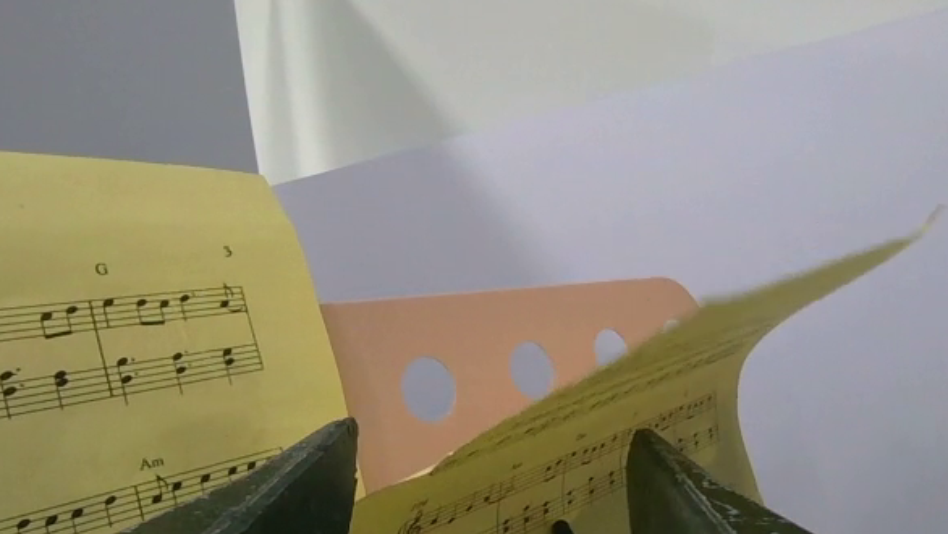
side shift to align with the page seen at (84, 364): Left: 94 millimeters.
